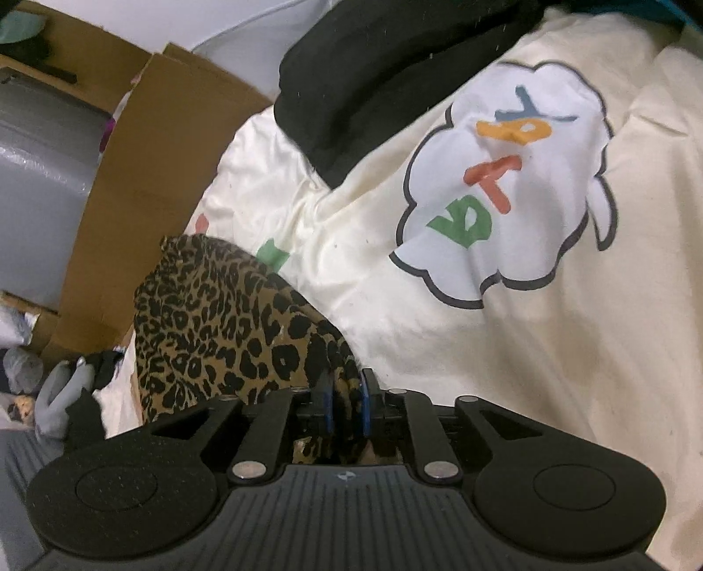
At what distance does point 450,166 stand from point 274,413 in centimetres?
15.1

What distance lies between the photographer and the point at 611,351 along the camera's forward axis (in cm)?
9.6

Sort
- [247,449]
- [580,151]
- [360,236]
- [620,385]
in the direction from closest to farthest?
[247,449] < [620,385] < [580,151] < [360,236]

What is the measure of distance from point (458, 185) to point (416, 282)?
0.189 ft

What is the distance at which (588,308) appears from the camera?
0.106m

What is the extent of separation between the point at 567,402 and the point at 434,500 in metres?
0.091

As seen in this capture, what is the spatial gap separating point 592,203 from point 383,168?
132 mm

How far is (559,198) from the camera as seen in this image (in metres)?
0.120

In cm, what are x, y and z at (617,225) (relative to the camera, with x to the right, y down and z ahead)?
(11.0, -3.4, 10.0)

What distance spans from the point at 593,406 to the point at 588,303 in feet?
0.136

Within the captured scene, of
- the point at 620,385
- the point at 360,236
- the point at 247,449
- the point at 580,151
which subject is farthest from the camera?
the point at 360,236

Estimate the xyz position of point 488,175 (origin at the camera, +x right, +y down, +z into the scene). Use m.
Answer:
(0.069, -0.067, 0.148)

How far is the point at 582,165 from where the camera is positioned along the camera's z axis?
0.113 meters

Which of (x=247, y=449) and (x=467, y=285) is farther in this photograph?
(x=467, y=285)

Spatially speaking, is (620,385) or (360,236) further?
(360,236)

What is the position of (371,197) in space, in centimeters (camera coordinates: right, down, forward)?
(1.0, -6.9, 19.7)

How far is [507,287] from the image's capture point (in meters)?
0.132

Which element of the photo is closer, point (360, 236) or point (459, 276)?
point (459, 276)

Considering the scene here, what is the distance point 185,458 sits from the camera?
5.5 cm

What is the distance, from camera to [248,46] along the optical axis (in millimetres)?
315

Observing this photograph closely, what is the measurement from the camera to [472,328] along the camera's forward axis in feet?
0.463

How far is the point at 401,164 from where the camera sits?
189mm

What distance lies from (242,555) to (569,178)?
0.559ft
